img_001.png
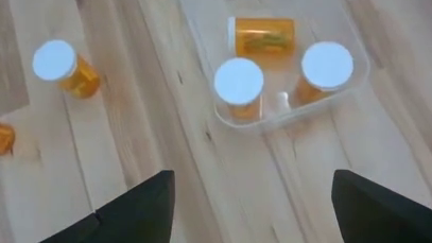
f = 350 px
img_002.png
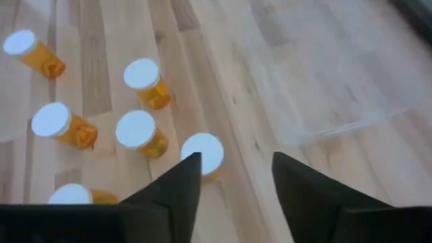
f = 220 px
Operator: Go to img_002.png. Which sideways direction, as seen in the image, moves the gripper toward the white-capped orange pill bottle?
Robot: Left.
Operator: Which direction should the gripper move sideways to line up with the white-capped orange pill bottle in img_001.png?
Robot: Right.
